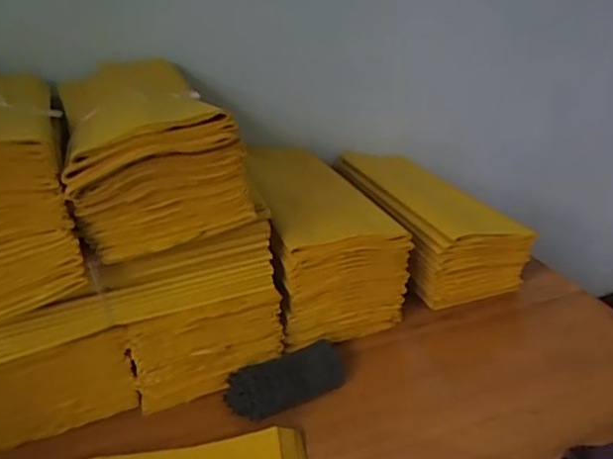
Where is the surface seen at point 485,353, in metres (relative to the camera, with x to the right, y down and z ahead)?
(0.186, 0.129, 0.565)

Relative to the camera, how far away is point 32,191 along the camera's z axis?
16.06 inches

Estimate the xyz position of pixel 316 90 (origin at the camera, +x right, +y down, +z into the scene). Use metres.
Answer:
(0.011, -0.150, 0.596)

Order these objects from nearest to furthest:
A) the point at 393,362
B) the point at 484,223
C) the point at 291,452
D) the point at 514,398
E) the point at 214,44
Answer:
the point at 291,452
the point at 514,398
the point at 393,362
the point at 214,44
the point at 484,223

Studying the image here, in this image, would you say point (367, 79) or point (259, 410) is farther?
point (367, 79)

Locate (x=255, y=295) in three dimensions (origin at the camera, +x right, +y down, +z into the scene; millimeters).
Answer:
(-49, 63, 531)

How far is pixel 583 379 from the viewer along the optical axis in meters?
0.520

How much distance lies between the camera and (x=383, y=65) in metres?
0.486

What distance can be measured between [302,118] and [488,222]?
317mm

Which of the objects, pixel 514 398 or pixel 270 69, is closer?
pixel 514 398

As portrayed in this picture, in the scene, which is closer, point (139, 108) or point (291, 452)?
point (291, 452)

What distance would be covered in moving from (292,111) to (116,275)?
12.74 inches

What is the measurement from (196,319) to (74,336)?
103 millimetres

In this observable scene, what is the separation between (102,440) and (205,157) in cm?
26.7

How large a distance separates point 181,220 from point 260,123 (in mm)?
349

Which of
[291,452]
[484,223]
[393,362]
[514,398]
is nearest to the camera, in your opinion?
[291,452]

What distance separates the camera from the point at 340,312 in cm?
57.6

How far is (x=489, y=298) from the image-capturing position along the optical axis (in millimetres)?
647

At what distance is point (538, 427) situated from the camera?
46.8 cm

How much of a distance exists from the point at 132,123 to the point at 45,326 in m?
0.195

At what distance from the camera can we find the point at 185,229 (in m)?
0.467

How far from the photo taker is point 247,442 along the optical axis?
18.11 inches

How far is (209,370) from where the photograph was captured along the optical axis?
53.4 cm
